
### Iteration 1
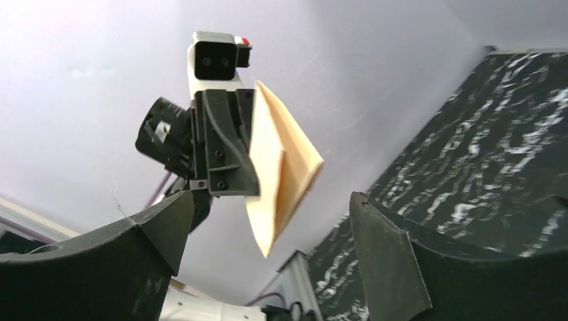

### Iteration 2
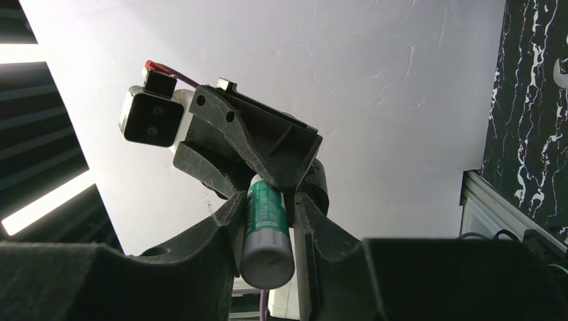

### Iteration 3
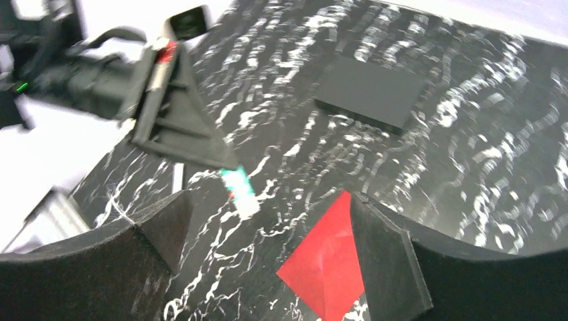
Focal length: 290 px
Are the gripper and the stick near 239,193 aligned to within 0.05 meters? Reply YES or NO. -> NO
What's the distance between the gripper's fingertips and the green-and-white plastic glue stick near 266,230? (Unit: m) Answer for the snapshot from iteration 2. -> 0.030 meters
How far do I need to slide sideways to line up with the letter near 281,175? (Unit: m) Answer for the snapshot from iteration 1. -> right: 0.006 meters
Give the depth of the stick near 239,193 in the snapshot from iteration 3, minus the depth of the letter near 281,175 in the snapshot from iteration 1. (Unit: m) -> 0.092 meters
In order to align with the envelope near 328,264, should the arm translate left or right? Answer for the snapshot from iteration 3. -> right
